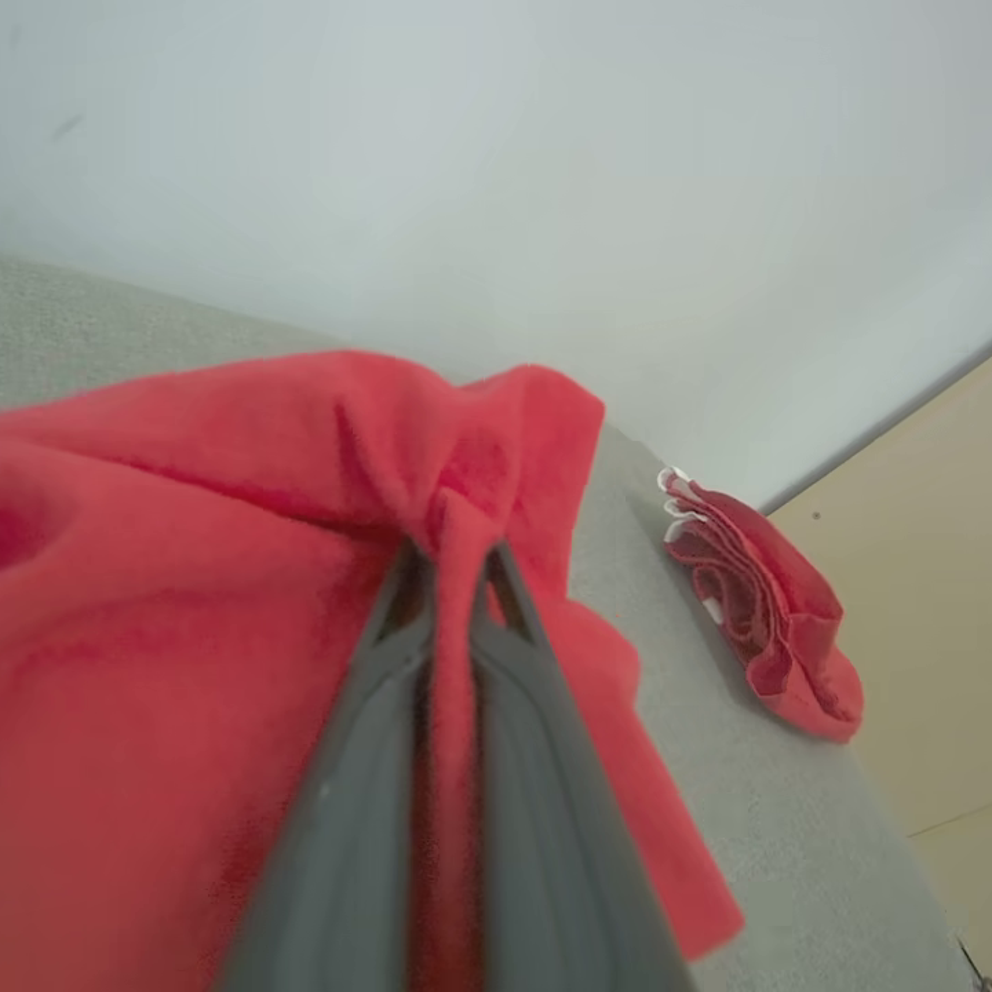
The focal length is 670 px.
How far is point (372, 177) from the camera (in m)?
0.438
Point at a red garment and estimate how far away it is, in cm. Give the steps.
Location: (766, 590)
Edges: (720, 627), (816, 569)
Size in pixels = sqrt((816 - 720)^2 + (627 - 569)^2) = 112 px
Real size ≈ 6.4 cm
Distance from the camera = focal length * real size / size in pixels = 670 * 6.4 / 112 = 38.3 cm
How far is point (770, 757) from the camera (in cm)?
36.7
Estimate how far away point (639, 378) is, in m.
0.735
